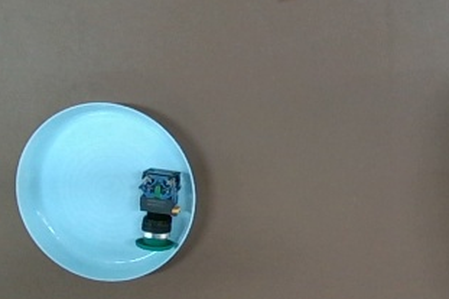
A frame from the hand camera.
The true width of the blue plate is 0.19 meters.
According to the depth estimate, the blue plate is 0.57 meters from the camera.
